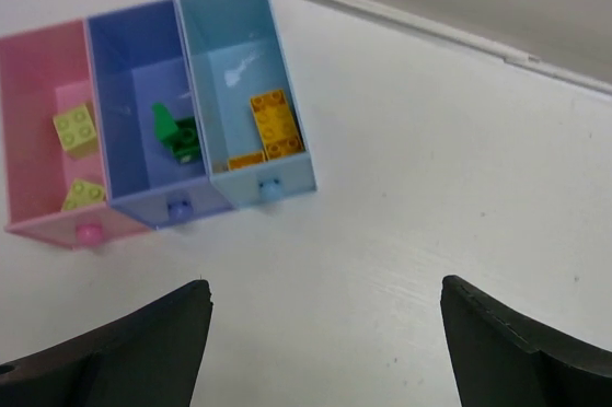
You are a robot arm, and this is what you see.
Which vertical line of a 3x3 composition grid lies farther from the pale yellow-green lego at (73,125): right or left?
right

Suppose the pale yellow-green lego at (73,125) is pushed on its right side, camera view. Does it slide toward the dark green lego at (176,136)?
no

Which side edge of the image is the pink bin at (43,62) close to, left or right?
left

